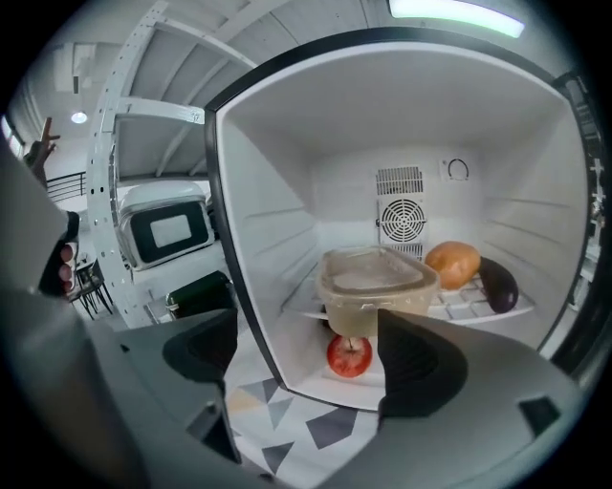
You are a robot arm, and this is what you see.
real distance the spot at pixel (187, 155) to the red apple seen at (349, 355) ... 87.7 centimeters
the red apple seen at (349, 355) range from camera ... 19.1 centimeters
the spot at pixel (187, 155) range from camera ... 47.9 centimeters
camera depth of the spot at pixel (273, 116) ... 12.7 centimeters
